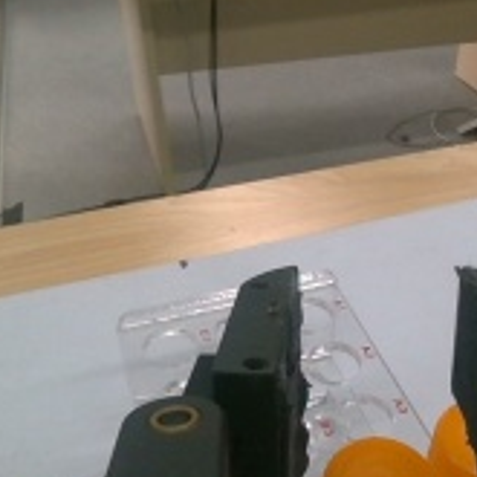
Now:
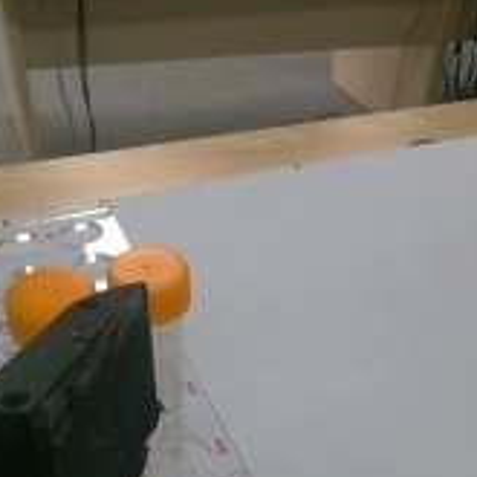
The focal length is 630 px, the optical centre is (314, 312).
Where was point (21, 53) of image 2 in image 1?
[154, 59]
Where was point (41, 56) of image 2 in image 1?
[173, 61]
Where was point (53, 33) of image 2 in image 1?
[185, 37]
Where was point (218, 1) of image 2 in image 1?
out of view
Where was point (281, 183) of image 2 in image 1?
[476, 218]
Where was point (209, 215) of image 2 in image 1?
[401, 258]
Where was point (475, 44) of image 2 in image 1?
out of view
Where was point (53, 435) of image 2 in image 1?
on the gripper
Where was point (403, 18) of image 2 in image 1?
out of view
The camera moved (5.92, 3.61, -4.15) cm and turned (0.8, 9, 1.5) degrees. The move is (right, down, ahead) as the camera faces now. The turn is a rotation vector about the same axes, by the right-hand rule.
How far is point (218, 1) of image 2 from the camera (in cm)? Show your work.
In image 1: out of view, so can't triangulate
Depth by eye ≈ 147.1 cm
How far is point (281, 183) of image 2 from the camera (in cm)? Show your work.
In image 1: (476, 218)
Lens distortion: small
Corrected for the turn = (476, 218) rotated by (-0.8, -9, -1.5) degrees = (371, 227)
Parallax in x = 371 - 281 = 90 px
Pixels from centre = 371 - 314 = 57 px
Depth = (focal length · move right - pixels from centre · move ahead) / parallax = (630 · 5.92 - 57 · (-4.15)) / 90 = (3729.6 - (-236.55)) / 90 = 3966.15 / 90 = 44.1 cm
